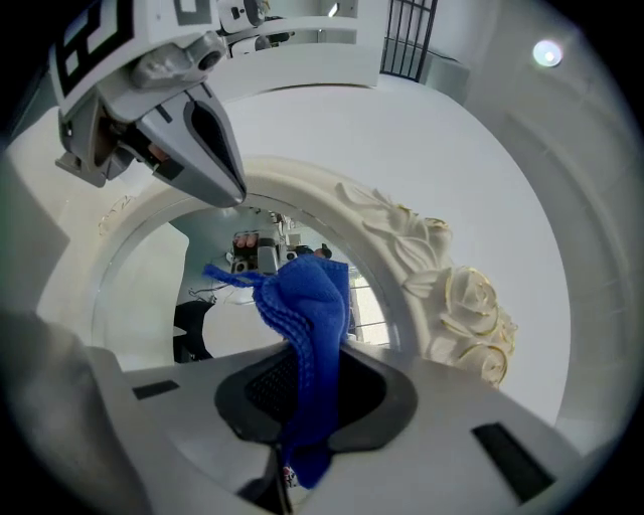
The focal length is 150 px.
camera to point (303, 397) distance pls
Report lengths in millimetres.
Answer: 69 millimetres
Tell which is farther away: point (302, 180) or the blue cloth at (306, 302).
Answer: point (302, 180)
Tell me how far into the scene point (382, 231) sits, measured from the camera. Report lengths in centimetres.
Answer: 11.6 centimetres
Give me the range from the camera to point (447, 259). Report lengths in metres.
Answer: 0.096 metres
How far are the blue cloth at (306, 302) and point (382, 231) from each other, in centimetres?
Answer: 8.0 centimetres
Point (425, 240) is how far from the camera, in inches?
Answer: 4.0 inches
